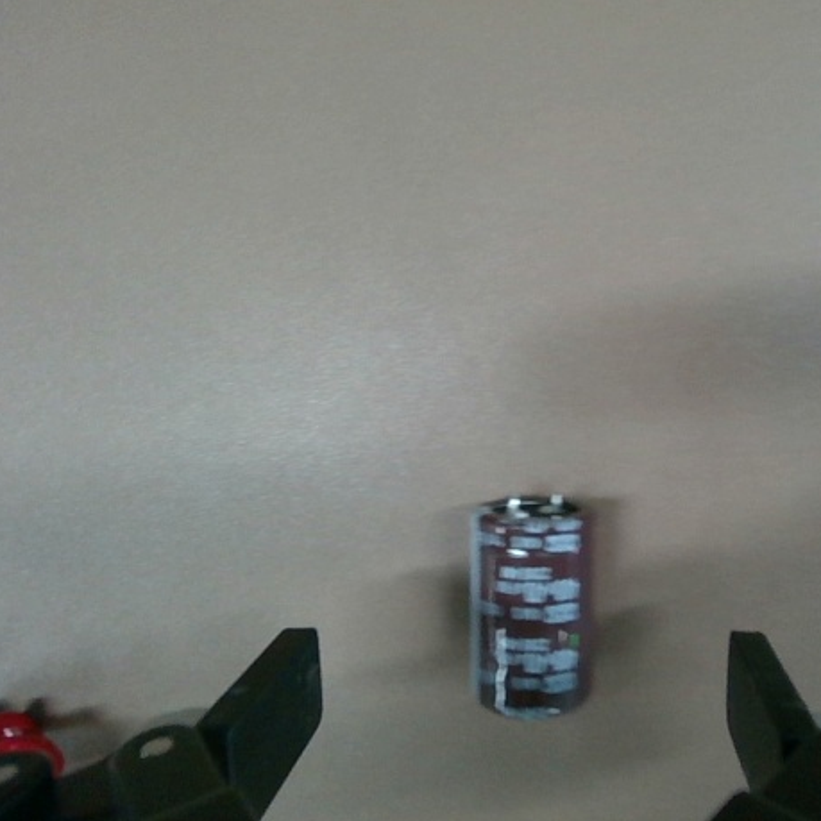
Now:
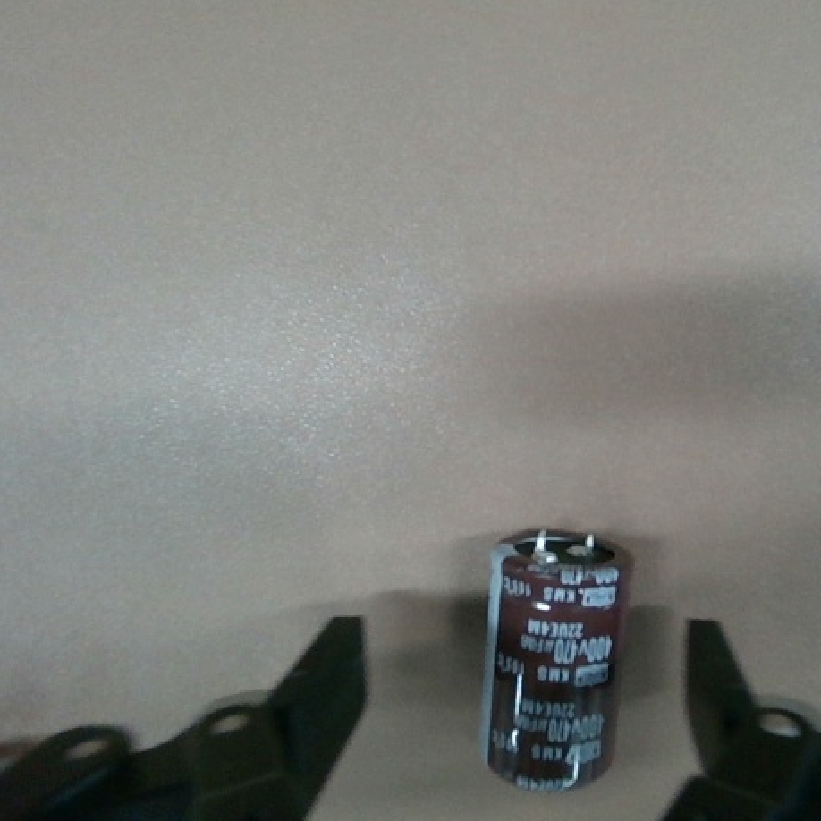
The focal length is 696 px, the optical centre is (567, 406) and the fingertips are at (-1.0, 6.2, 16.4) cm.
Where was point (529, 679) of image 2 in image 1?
[504, 619]
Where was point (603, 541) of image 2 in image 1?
[573, 501]
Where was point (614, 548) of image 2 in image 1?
[583, 506]
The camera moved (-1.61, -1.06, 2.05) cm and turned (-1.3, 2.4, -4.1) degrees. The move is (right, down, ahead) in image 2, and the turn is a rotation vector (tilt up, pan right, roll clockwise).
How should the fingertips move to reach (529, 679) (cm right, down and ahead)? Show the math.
In image 1: (504, 619)
Lens distortion: small
Without the rotation = (504, 619) rotated by (1.3, -2.4, 4.1) degrees = (460, 597)
Disparity in y = 597 - 679 = -82 px
Pixels from centre = 597 - 406 = 191 px
Depth = (focal length * move down - pixels from centre * move ahead) / disparity = (696 * (-1.06) - 191 * 2.05) / (-82) = (-737.76 - 391.55) / (-82) = -1129.31 / (-82) = 13.8 cm
Right of the camera = (x - centre x) * depth / focal length = (529 - 567) * 13.8 / 696 = -0.8 cm
Down from the camera = (y - centre y) * depth / focal length = (679 - 406) * 13.8 / 696 = 5.4 cm
From the fingertips = (right, down, depth) - fingertips = (-0.8, 5.4, 13.8) - (-1.0, 6.2, 16.4) = (0.2, -0.8, -2.6) cm
Between the fingers? maybe
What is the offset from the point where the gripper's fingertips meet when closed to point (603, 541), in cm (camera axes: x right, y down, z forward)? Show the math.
In image 1: (573, 501)
Lens distortion: small
Without the rotation = (573, 501) rotated by (1.3, -2.4, 4.1) degrees = (538, 484)
Disparity in x = 538 - 603 = -65 px
Pixels from centre = 538 - 567 = -29 px
Depth = (focal length * move right - pixels from centre * move ahead) / disparity = (696 * (-1.61) - (-29) * 2.05) / (-65) = (-1120.56 - (-59.45)) / (-65) = -1061.11 / (-65) = 16.3 cm
Right of the camera = (x - centre x) * depth / focal length = (603 - 567) * 16.3 / 696 = 0.8 cm
Down from the camera = (y - centre y) * depth / focal length = (541 - 406) * 16.3 / 696 = 3.2 cm
From the fingertips = (right, down, depth) - fingertips = (0.8, 3.2, 16.3) - (-1.0, 6.2, 16.4) = (1.8, -3.0, -0.1) cm
Between the fingers? no
